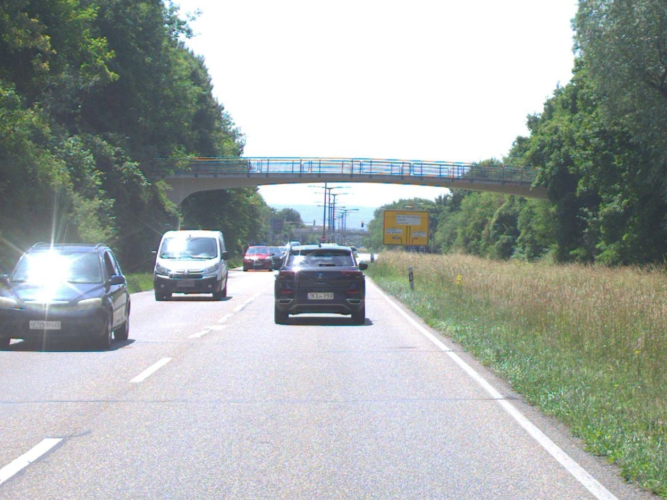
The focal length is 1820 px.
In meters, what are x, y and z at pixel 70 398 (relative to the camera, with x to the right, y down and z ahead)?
(-2.58, 1.45, 17.93)

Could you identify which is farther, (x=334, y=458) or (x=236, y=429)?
(x=236, y=429)

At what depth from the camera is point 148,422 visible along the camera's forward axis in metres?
15.6

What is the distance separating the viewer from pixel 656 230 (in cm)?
7849

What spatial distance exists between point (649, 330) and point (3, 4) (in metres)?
28.4

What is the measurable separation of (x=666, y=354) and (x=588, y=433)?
613 cm

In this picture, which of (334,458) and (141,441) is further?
(141,441)

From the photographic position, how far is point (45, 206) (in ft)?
211

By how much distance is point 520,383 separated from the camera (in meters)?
19.8

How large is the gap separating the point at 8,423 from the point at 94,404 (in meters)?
1.80

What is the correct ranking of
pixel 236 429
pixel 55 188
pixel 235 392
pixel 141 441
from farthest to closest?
1. pixel 55 188
2. pixel 235 392
3. pixel 236 429
4. pixel 141 441

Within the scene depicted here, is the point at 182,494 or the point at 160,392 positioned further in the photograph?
the point at 160,392

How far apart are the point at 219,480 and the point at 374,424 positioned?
12.9ft

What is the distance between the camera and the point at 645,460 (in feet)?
40.9

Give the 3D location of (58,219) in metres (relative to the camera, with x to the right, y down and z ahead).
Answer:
(-9.67, -1.08, 64.23)

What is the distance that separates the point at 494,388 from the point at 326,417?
12.0 feet

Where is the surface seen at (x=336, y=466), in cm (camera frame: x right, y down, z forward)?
(2, 149, 1262)

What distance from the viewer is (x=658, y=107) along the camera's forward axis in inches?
2608

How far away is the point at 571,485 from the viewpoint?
11.6m

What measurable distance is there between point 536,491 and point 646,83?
183 ft

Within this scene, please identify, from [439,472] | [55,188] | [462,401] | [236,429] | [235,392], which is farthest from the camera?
[55,188]

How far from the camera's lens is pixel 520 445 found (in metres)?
14.0

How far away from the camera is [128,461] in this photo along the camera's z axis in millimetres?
12791
